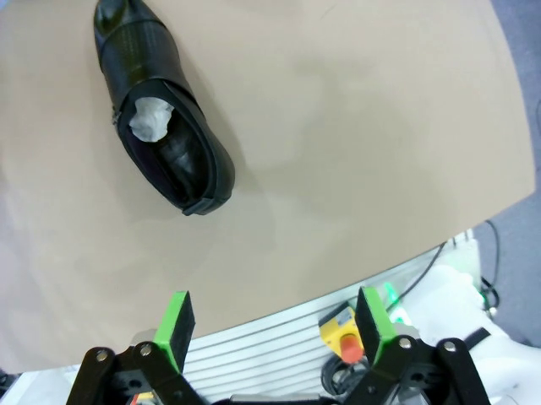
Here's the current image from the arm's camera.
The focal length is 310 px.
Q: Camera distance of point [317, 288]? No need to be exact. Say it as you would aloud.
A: Three hundred eighty-one millimetres.
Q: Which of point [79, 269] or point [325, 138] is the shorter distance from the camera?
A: Point [325, 138].
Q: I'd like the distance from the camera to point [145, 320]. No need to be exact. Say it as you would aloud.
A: Four hundred one millimetres.
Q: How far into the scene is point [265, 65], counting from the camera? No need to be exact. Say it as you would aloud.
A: Three hundred millimetres.
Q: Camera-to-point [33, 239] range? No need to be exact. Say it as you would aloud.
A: Three hundred sixty-four millimetres.
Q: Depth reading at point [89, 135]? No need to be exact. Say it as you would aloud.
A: Three hundred twenty millimetres.
